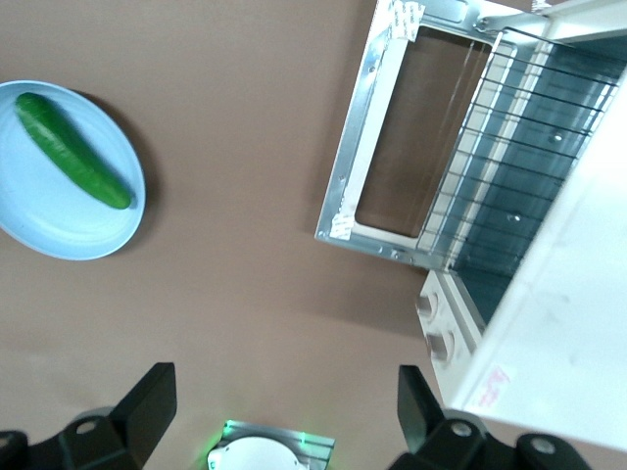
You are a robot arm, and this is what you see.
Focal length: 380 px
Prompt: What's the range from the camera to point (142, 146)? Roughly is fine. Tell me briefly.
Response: Estimated at 0.47 m.

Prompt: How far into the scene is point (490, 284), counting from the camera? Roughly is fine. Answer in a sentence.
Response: It's roughly 0.45 m from the lens.

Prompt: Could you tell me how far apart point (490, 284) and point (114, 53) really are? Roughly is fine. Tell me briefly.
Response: Estimated: 0.51 m.

